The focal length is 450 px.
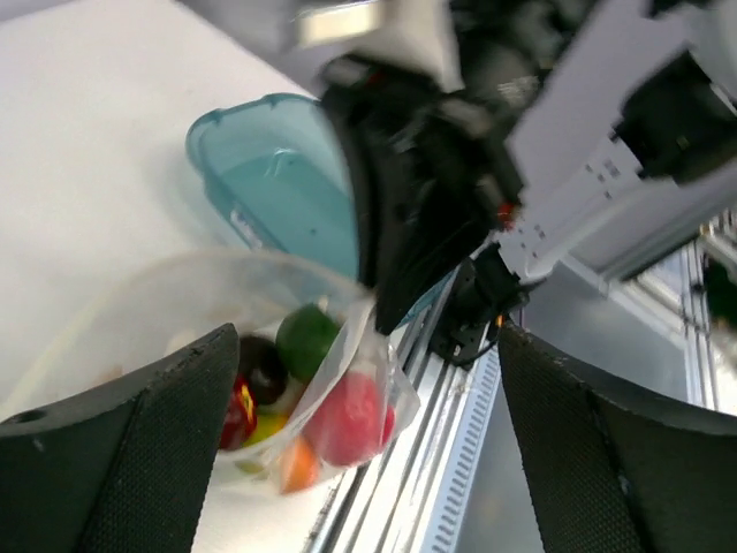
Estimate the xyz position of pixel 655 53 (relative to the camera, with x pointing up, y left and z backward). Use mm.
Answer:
(316, -396, -623)

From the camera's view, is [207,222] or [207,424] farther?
[207,222]

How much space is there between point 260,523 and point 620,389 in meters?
0.432

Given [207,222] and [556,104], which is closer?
[207,222]

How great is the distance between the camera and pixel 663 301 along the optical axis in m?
0.954

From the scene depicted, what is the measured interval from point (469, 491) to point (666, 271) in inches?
31.05

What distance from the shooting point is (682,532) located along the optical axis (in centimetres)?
6.5

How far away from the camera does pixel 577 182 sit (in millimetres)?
463

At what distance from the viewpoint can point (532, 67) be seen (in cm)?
19.5

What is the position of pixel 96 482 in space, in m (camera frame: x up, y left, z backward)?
(-0.033, 0.045, -0.073)

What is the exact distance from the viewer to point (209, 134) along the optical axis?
601 mm

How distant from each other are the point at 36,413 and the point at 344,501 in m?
0.448

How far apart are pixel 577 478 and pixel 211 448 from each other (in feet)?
0.306

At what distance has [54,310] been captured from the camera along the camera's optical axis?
1.485ft

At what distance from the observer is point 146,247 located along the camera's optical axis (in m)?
0.530

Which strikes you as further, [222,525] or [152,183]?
[152,183]

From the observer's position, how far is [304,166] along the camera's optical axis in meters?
0.709

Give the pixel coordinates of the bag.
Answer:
(347,403)
